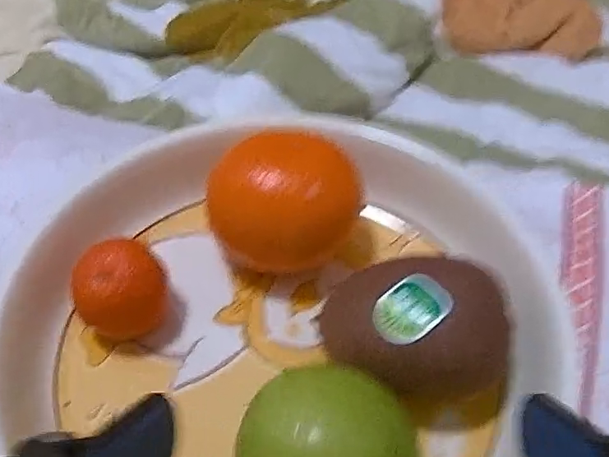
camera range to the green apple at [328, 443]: 13.1 cm.
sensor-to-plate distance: 22.3 cm.
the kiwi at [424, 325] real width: 6.1 cm.
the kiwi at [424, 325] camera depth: 18.0 cm.
